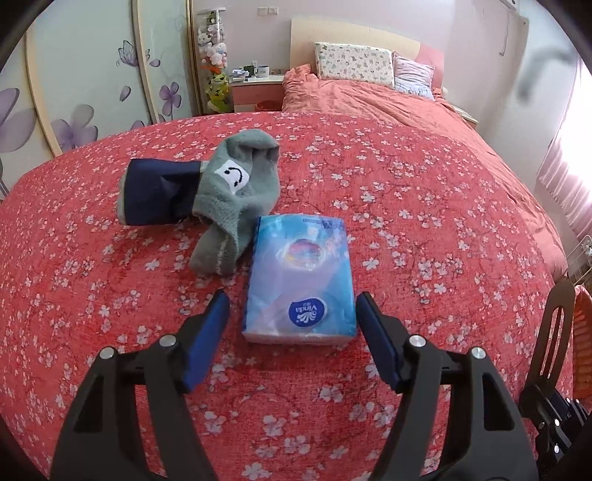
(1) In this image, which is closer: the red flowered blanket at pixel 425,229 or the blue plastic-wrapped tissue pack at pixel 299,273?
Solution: The blue plastic-wrapped tissue pack is closer.
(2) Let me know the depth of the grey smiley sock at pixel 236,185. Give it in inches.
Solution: Depth: 5.2 inches.
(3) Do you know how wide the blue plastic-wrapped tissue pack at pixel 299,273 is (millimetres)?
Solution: Best guess: 52 millimetres.
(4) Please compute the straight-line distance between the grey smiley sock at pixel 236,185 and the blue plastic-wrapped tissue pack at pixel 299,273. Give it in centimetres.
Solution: Best guess: 6.6 centimetres.
